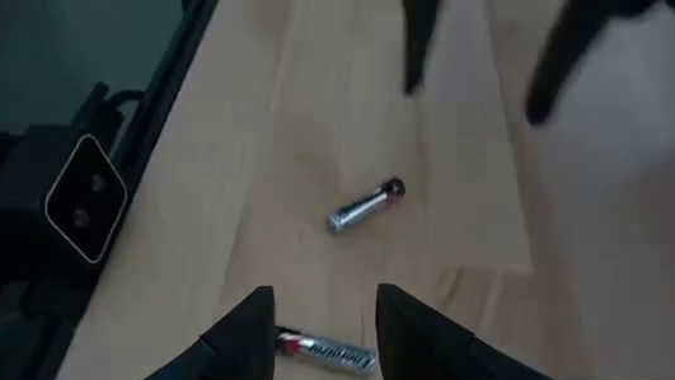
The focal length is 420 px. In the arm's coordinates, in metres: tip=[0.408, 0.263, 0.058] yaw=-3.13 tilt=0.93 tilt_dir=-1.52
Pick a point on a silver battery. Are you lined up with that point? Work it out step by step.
Silver battery: pixel (390, 191)
Spot straight below the gripper: (311, 364)
Error right in the image: about 0.041 m
Error up in the image: about 0.083 m
Image right, in the arm's axes = (cos(yaw), sin(yaw)) = (cos(-3.13), sin(-3.13)) = (-1.000, -0.012)
Image up, in the arm's axes = (-sin(yaw), cos(yaw)) = (0.012, -1.000)
Move = error right * image right + error up * image up = 0.041 * (-1.000, -0.012) + 0.083 * (0.012, -1.000) = (-0.040, -0.083) m
New position = tip + move = (0.408, 0.263) + (-0.040, -0.083) = (0.368, 0.180) m
Distance to move = sqrt((-0.040)^2 + (-0.083)^2) = 0.092 m
Lined up (within 0.02 m)? 0.092 >= 0.02, so no
